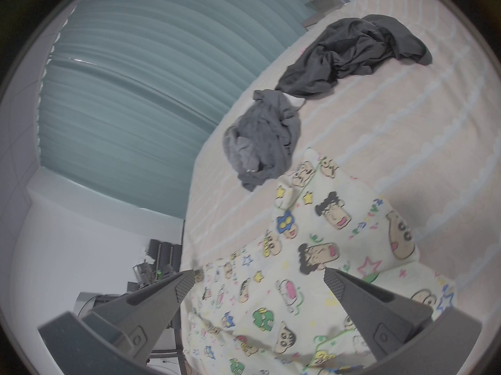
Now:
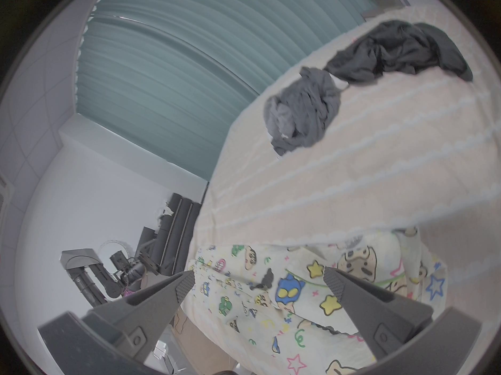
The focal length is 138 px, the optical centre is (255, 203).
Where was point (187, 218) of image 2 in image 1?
[170, 263]
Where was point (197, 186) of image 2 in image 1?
[174, 228]
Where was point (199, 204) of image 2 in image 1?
[180, 245]
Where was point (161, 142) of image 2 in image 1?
[128, 188]
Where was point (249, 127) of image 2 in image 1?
[212, 161]
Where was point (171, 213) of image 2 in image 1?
[153, 261]
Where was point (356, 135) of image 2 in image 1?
[327, 155]
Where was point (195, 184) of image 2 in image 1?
[171, 227]
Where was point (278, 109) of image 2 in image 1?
[237, 144]
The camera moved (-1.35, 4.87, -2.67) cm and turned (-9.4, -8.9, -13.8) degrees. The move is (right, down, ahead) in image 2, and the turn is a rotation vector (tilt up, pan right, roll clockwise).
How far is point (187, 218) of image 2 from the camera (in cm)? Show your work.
Same point in image 1: (170, 263)
Lens distortion: too large to triangulate
Estimated depth ≈ 198.9 cm
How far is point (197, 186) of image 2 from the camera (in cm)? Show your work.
Same point in image 1: (174, 228)
Lens distortion: too large to triangulate
Estimated depth ≈ 230.3 cm
